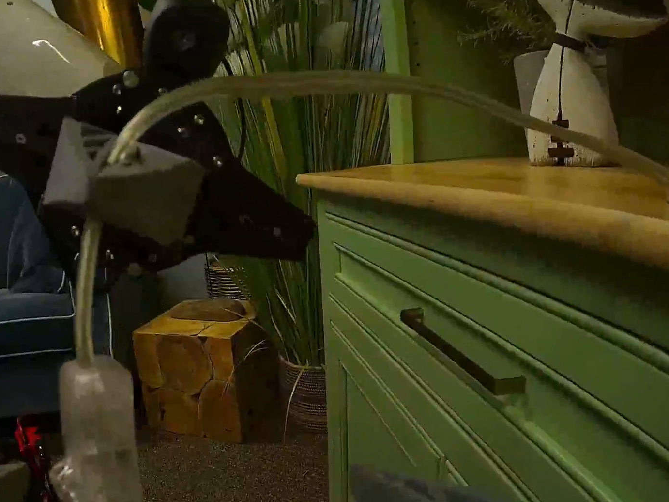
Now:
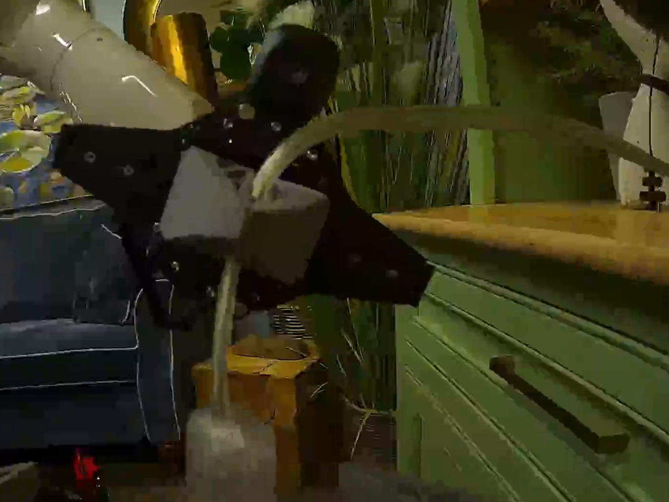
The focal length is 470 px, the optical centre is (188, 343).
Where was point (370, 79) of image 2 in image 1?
[296, 40]
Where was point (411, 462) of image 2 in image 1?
[339, 412]
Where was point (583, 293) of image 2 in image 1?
[480, 245]
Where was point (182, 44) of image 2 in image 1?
[109, 2]
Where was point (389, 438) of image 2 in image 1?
[321, 391]
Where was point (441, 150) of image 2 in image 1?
[367, 112]
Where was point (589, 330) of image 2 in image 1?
[486, 280]
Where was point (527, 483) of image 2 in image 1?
[438, 425]
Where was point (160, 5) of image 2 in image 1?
out of view
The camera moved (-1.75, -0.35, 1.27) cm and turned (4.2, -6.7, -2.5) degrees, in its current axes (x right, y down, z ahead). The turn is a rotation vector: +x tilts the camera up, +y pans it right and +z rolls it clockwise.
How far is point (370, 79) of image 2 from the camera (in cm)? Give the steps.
Match in image 1: (296, 40)
Lens distortion: too large to triangulate
Estimated depth ≈ 99.7 cm
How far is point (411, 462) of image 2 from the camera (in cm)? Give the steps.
Match in image 1: (339, 412)
Lens distortion: too large to triangulate
Estimated depth ≈ 74.2 cm
